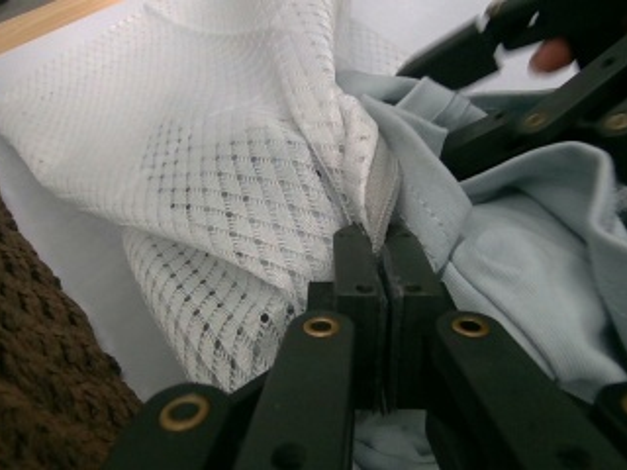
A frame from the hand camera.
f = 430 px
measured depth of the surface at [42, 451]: 78 mm.
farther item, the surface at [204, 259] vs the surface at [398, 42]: The surface at [398, 42].
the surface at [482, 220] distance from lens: 104 mm.
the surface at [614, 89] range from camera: 102 mm.
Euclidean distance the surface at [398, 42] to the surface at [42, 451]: 291 mm.
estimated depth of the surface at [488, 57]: 167 mm.
